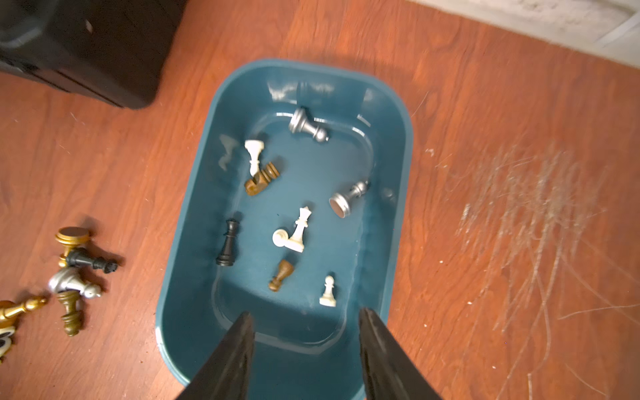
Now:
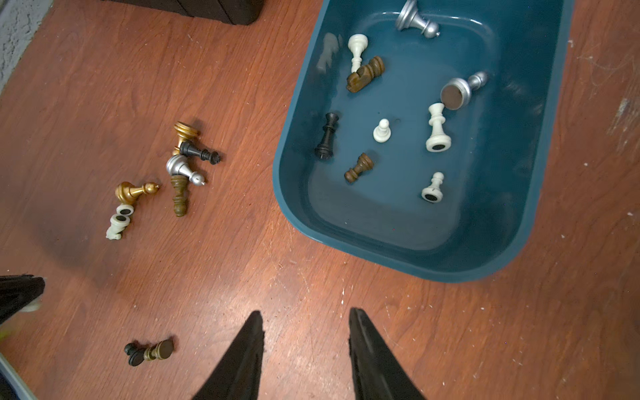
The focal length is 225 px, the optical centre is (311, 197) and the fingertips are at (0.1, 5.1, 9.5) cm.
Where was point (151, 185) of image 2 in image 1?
[35, 301]
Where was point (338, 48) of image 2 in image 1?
[237, 145]
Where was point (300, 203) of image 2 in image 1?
[202, 322]
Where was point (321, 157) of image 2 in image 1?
[223, 264]
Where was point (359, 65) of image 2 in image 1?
[257, 167]
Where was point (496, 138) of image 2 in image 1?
[375, 241]
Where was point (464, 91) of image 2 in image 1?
[344, 207]
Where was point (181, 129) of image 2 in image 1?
[65, 241]
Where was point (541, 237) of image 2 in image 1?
[410, 327]
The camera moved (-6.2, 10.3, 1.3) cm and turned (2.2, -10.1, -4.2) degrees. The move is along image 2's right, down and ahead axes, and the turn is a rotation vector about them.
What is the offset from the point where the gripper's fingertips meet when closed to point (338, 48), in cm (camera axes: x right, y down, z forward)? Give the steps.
Same point in image 1: (237, 145)
Lens distortion: small
With the camera's turn undone = (237, 145) rotated by (-2.2, 10.1, 4.2) degrees = (283, 152)
Parallax in y = 152 - 48 = 104 px
Pixels from centre = 152 - 197 = -45 px
Depth = (focal length * move down - pixels from centre * move ahead) / parallax = (225 * 10.3 - (-45) * 1.3) / 104 = (2317.5 - (-58.5)) / 104 = 2376 / 104 = 22.8 cm
Right of the camera ≈ 2.8 cm
Down from the camera ≈ -14.1 cm
From the fingertips = (right, down, depth) - fingertips = (2.8, -14.1, 22.8) - (0.1, 5.1, 9.5) = (2.7, -19.2, 13.3) cm
Between the fingers? no
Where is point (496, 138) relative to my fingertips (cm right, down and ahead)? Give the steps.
Same point in image 1: (375, 241)
Lens distortion: small
With the camera's turn undone = (375, 241) rotated by (-2.2, 10.1, 4.2) degrees = (417, 260)
Parallax in y = 260 - 138 = 122 px
Pixels from centre = 260 - 197 = 63 px
Depth = (focal length * move down - pixels from centre * move ahead) / parallax = (225 * 10.3 - 63 * 1.3) / 122 = (2317.5 - 81.9) / 122 = 2235.6 / 122 = 18.3 cm
Right of the camera ≈ 15.2 cm
Down from the camera ≈ -4.6 cm
From the fingertips = (right, down, depth) - fingertips = (15.2, -4.6, 18.3) - (0.1, 5.1, 9.5) = (15.1, -9.7, 8.8) cm
Between the fingers? no
